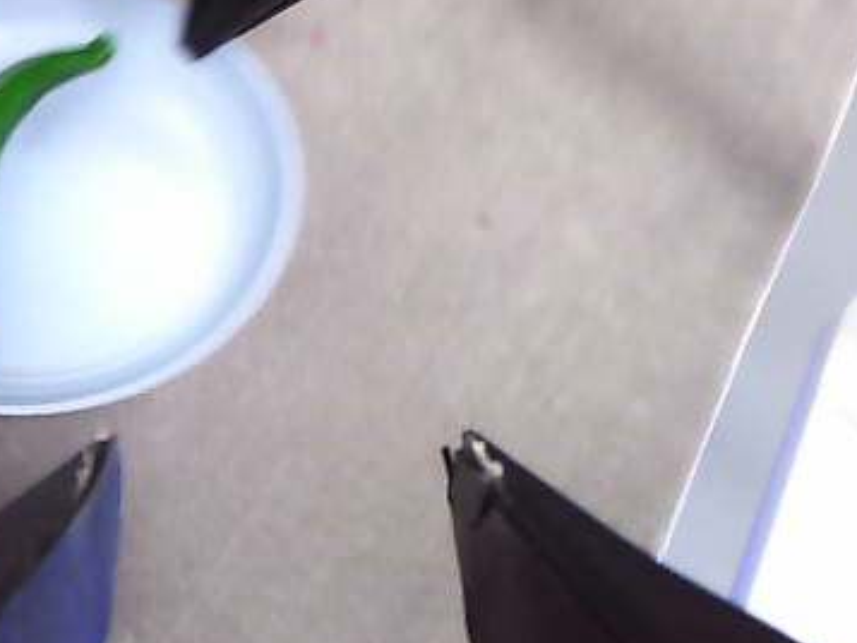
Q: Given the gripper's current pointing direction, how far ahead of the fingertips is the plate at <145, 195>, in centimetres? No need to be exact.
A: 35 centimetres.
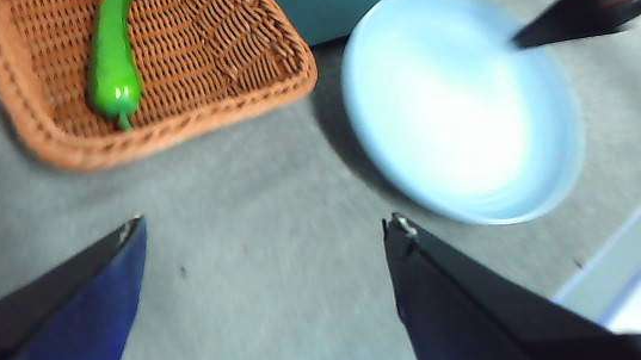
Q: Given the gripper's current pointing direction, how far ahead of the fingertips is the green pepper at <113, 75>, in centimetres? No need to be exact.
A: 21 centimetres.
